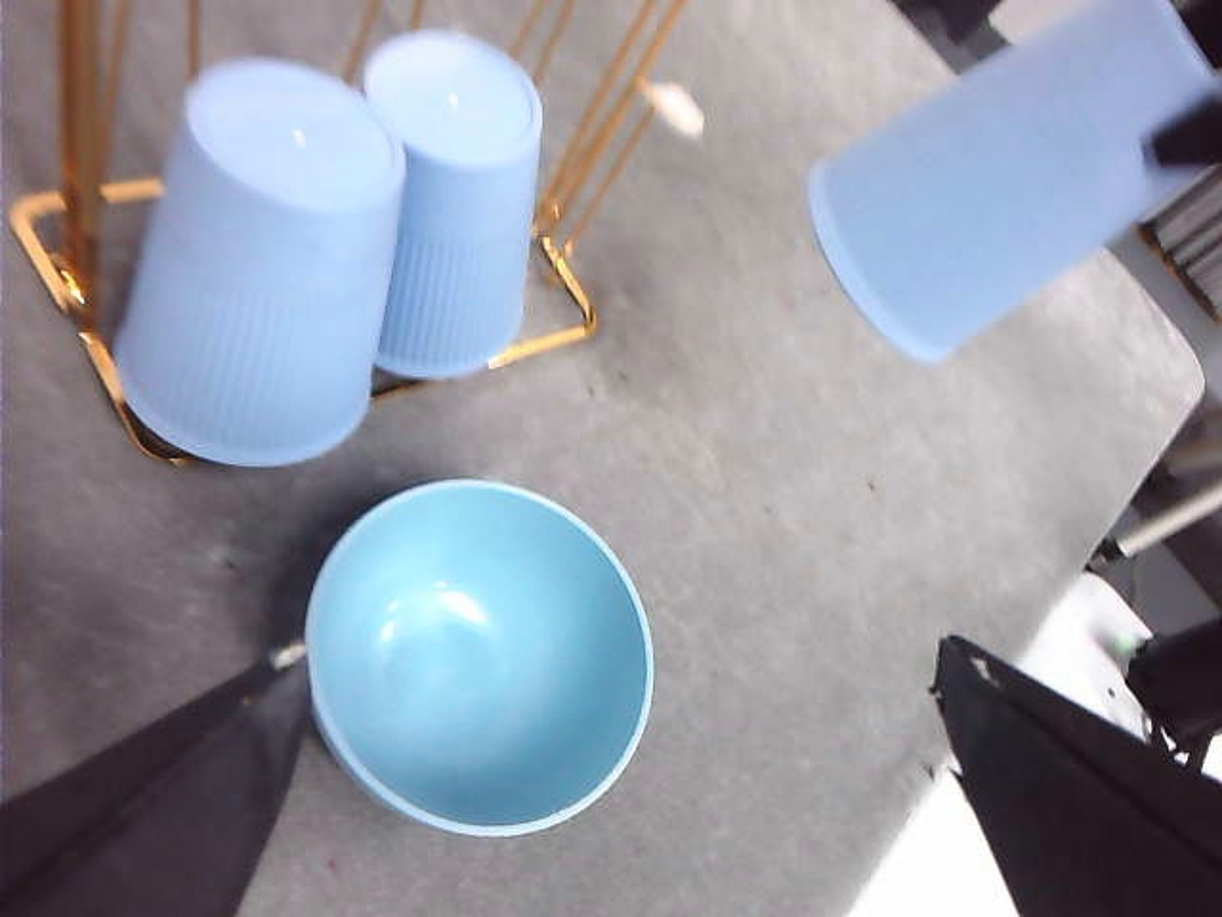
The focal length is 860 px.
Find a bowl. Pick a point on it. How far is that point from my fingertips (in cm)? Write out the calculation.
Where the fingertips would meet: at (632, 668), depth ~ 12.3 cm
Bowl: at (478, 654), depth ~ 33.5 cm
Ahead = object depth - fingertip depth = 33.5 - 12.3 = 21.2 cm
Right of the fingertips ~ -5.8 cm
Down from the fingertips ~ 4.6 cm
Straight-line distance = sqrt(ahead**2 + right**2 + down**2) = sqrt(21.2**2 + (-5.8)**2 + 4.6**2) = 22.5 cm
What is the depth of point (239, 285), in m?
0.24
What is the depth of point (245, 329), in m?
0.25
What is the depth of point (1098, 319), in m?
0.76
